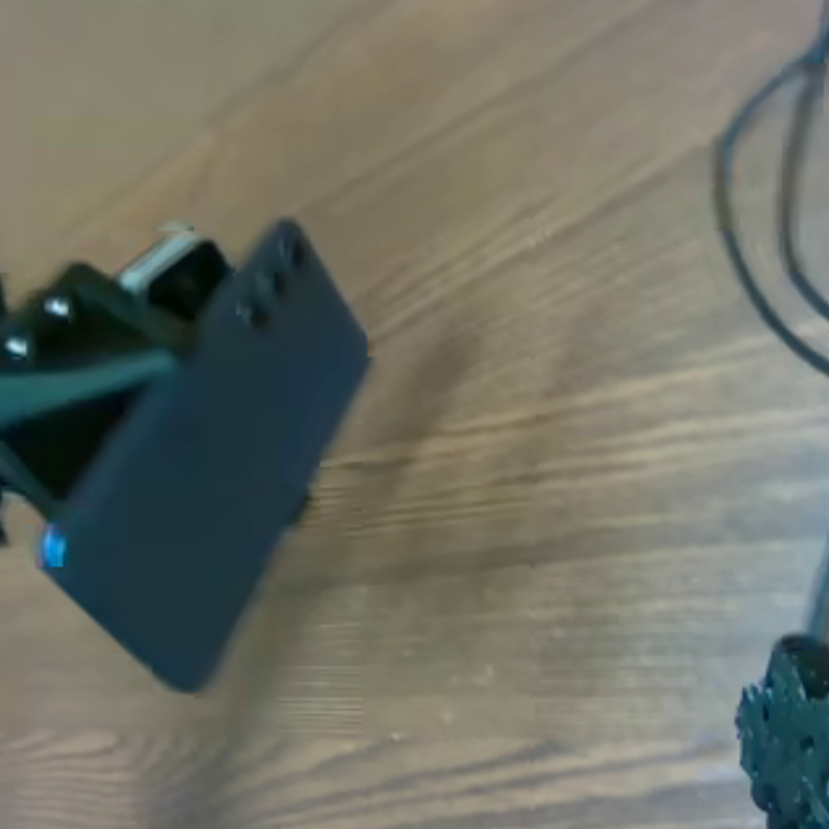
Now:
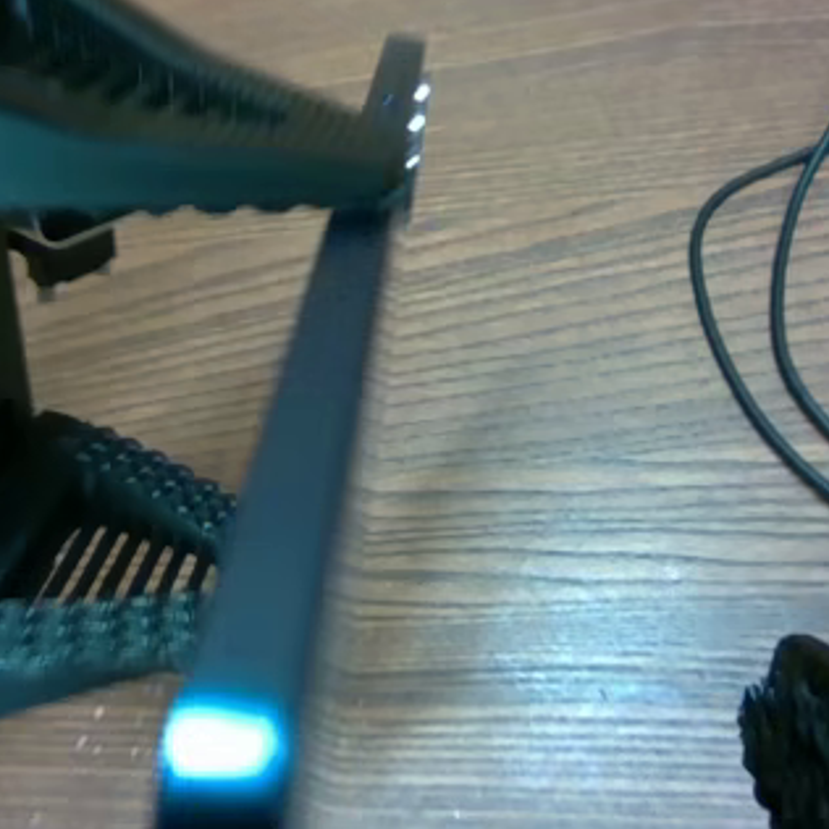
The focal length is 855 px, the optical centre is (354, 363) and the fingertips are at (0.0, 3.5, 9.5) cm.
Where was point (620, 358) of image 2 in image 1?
[662, 283]
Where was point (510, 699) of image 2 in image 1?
[586, 554]
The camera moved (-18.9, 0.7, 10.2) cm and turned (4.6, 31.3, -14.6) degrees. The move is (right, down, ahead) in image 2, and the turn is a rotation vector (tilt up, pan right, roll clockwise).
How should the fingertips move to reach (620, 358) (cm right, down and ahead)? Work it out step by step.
In image 1: (662, 283)
Lens distortion: small
Without the rotation = (662, 283) rotated by (-4.6, -31.3, 14.6) degrees = (186, 372)
Disparity in x = 186 - 620 = -434 px
Pixels from centre = 186 - 354 = -168 px
Depth = (focal length × move right - pixels from centre × move ahead) / disparity = (855 × (-18.9) - (-168) × 10.2) / (-434) = (-16159.5 - (-1713.6)) / (-434) = -14445.9 / (-434) = 33.3 cm
Right of the camera = (x - centre x) × depth / focal length = (620 - 354) × 33.3 / 855 = 10.4 cm
Down from the camera = (y - centre y) × depth / focal length = (358 - 363) × 33.3 / 855 = -0.2 cm
From the fingertips = (right, down, depth) - fingertips = (10.4, -0.2, 33.3) - (0.0, 3.5, 9.5) = (10.4, -3.7, 23.8) cm
If I closed now, would that point be between the fingertips? no
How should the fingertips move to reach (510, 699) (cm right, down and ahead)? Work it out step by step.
In image 1: (586, 554)
Lens distortion: small
Without the rotation = (586, 554) rotated by (-4.6, -31.3, 14.6) degrees = (43, 626)
Disparity in x = 43 - 510 = -467 px
Pixels from centre = 43 - 354 = -311 px
Depth = (focal length × move right - pixels from centre × move ahead) / disparity = (855 × (-18.9) - (-311) × 10.2) / (-467) = (-16159.5 - (-3172.2)) / (-467) = -12987.3 / (-467) = 27.8 cm
Right of the camera = (x - centre x) × depth / focal length = (510 - 354) × 27.8 / 855 = 5.1 cm
Down from the camera = (y - centre y) × depth / focal length = (699 - 363) × 27.8 / 855 = 10.9 cm
From the fingertips = (right, down, depth) - fingertips = (5.1, 10.9, 27.8) - (0.0, 3.5, 9.5) = (5.1, 7.4, 18.3) cm
If I closed now, would that point be between the fingertips? no
